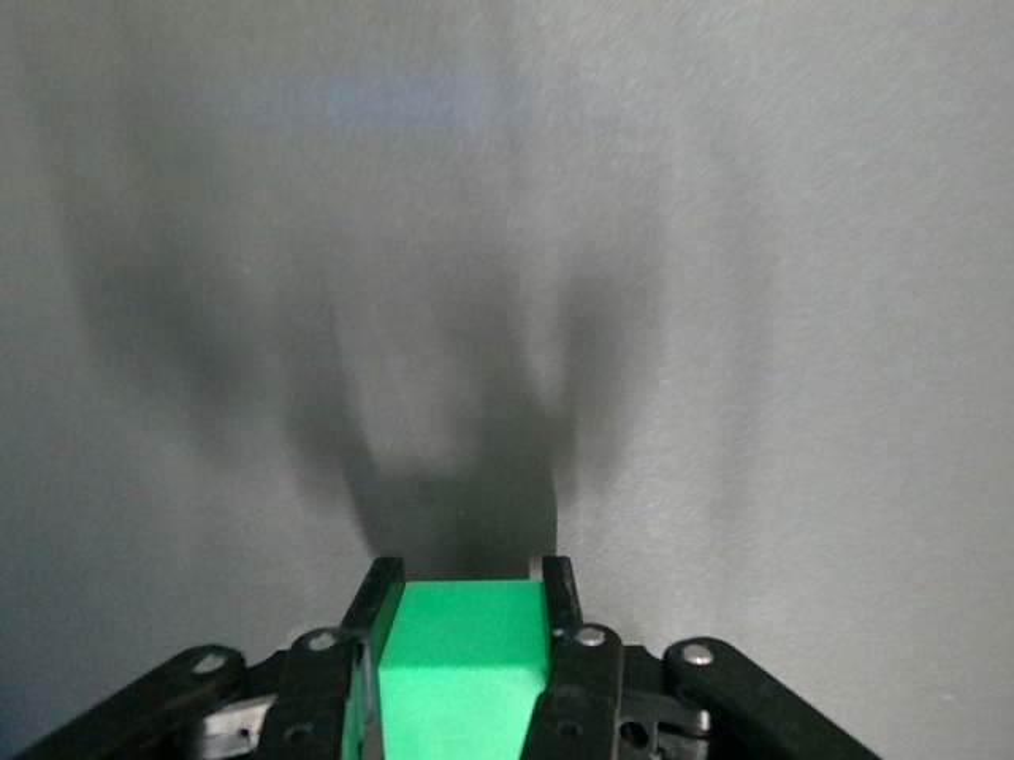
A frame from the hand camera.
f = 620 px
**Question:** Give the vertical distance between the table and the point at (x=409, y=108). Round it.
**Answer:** 0 cm.

